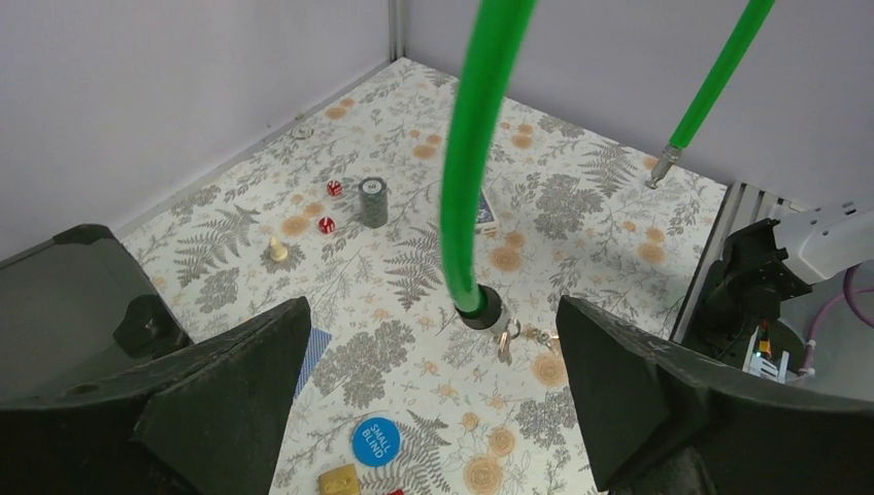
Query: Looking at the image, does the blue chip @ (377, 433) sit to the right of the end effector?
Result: No
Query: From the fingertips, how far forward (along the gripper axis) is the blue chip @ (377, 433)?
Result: 7.3cm
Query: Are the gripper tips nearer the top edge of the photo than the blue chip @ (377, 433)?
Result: Yes
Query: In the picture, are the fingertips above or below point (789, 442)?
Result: Above
